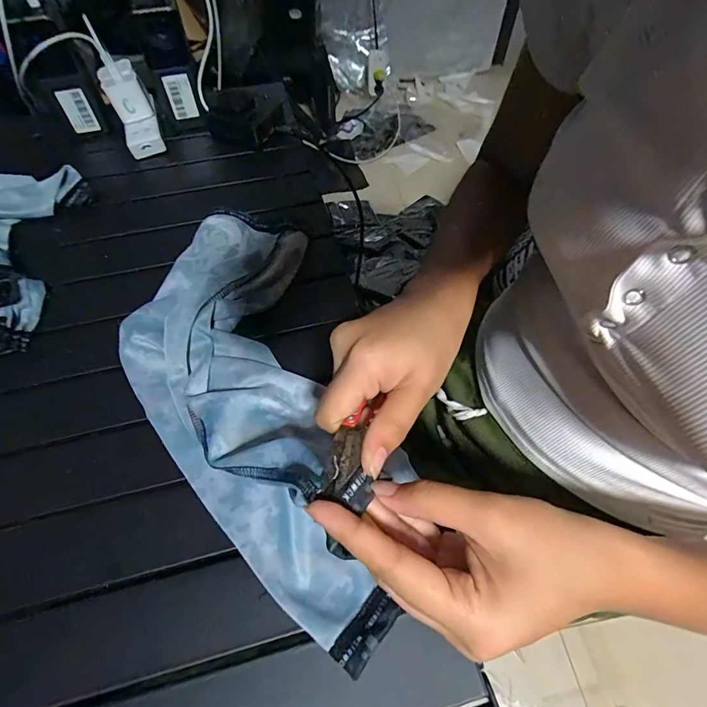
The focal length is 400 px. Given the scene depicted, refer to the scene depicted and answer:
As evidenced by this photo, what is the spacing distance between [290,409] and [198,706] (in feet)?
0.615

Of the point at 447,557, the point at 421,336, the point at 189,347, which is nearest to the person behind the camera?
the point at 447,557

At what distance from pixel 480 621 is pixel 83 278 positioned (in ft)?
1.484

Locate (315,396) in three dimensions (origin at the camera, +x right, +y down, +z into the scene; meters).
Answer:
(-0.032, 0.036, 0.329)

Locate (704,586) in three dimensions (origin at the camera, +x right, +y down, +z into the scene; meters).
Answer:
(0.156, 0.104, 0.179)

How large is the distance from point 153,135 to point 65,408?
36.0cm

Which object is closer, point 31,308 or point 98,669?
point 98,669

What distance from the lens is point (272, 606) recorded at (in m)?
0.258

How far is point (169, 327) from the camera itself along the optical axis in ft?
1.126

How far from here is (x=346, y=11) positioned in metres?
1.227

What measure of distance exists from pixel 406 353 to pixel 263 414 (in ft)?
0.447

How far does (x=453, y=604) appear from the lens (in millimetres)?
151

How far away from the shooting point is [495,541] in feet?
0.540

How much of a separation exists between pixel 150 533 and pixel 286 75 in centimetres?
131.7

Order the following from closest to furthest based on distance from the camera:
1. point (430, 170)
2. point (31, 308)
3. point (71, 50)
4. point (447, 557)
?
1. point (447, 557)
2. point (31, 308)
3. point (71, 50)
4. point (430, 170)

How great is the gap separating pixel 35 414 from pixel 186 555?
18.1 centimetres

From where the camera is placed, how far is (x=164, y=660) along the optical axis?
9.53 inches

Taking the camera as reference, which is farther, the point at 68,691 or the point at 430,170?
the point at 430,170

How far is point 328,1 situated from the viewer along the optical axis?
3.786 ft

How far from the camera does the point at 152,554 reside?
0.903ft

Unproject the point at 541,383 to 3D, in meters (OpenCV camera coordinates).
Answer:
(0.145, 0.023, 0.312)

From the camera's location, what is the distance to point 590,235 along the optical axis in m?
0.218

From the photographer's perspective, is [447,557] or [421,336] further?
[421,336]
